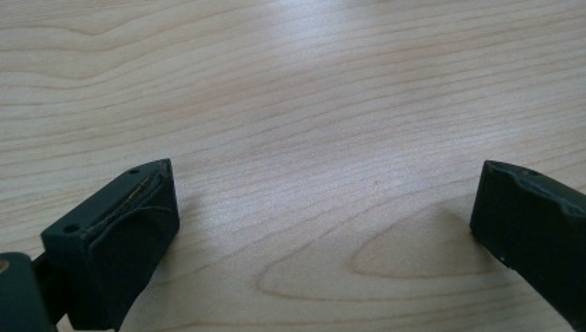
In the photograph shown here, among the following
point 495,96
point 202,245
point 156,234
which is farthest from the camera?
point 495,96

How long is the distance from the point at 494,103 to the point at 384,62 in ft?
0.146

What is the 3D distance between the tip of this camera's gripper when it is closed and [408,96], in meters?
0.046

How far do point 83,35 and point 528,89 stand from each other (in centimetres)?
18.7

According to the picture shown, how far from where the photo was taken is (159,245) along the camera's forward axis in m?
0.076

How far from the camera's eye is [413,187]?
0.102 m

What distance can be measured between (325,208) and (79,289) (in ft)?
0.221

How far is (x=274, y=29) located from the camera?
13.1 centimetres

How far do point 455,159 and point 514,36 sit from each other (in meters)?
0.070

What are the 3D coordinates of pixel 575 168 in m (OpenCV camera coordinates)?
(0.098, 0.001, 0.104)

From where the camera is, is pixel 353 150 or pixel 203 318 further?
pixel 353 150

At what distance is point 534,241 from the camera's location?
0.213ft

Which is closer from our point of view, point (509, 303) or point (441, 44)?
point (509, 303)

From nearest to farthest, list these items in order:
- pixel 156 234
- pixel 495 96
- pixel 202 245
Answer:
1. pixel 156 234
2. pixel 202 245
3. pixel 495 96

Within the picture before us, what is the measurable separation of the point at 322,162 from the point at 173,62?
0.246 ft

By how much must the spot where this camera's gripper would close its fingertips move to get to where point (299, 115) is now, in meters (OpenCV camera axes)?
(-0.008, -0.021, 0.002)

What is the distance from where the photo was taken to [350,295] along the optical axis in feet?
0.292

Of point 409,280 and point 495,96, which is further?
point 495,96

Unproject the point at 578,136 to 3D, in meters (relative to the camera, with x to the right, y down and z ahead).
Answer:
(0.104, -0.011, 0.109)

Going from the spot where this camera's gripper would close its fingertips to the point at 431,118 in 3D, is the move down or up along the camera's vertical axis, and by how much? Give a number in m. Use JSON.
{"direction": "up", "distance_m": 0.020}

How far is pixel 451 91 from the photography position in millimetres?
117

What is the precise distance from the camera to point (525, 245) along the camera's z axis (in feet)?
0.221

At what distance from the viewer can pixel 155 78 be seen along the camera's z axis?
121mm

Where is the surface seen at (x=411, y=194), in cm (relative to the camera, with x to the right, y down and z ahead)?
(4.0, 0.9, 10.1)

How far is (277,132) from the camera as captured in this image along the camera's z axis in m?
0.110

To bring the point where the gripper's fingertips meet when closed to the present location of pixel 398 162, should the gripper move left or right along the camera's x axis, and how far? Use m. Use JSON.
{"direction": "right", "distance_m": 0.027}

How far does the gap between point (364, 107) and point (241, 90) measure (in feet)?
0.158
